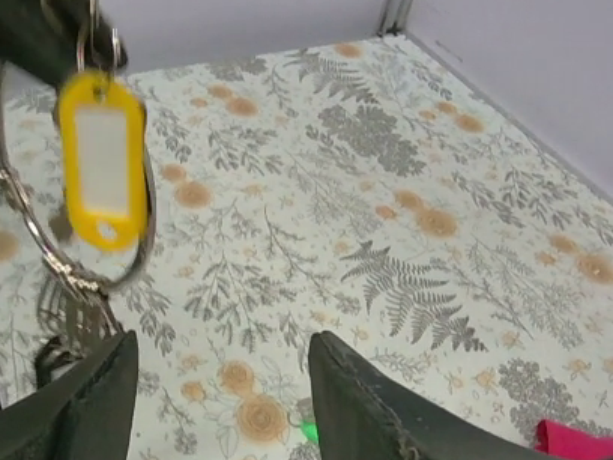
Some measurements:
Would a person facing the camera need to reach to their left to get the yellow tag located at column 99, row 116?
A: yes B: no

B

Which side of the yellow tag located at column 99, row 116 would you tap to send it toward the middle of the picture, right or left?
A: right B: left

B

